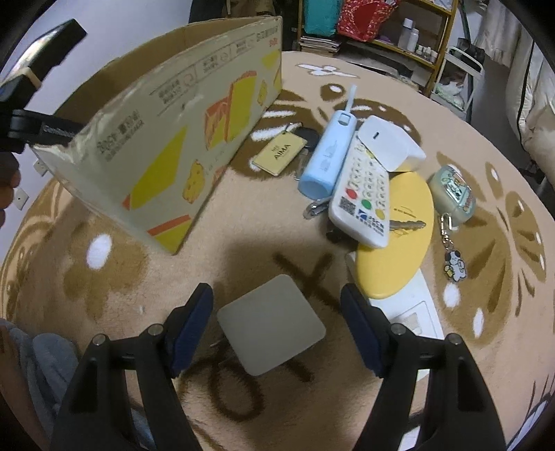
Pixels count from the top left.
Q: which of the spot at pixel (240, 349) and the spot at pixel (341, 274) does the camera see from farther away
A: The spot at pixel (341, 274)
Q: Which is the closer of the two, the spot at pixel (381, 106) or the spot at pixel (419, 382)?
A: The spot at pixel (419, 382)
Q: depth check: the spot at pixel (347, 248) vs the spot at pixel (382, 286), which is farther
A: The spot at pixel (347, 248)
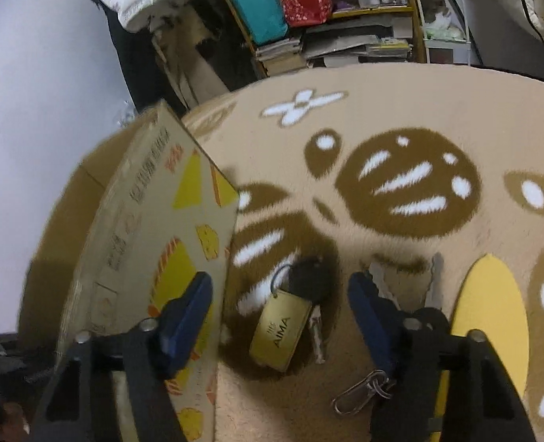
Q: which of the black key fob at (308, 275) and the patterned rug at (418, 116) does the camera see from farther away
A: The patterned rug
Q: Which is the closer of the two, the brass tag at (281, 331) or the metal clip at (360, 390)?
A: The metal clip
Q: depth check: the spot at pixel (337, 222) vs the spot at pixel (177, 181), which is farther
A: The spot at pixel (337, 222)
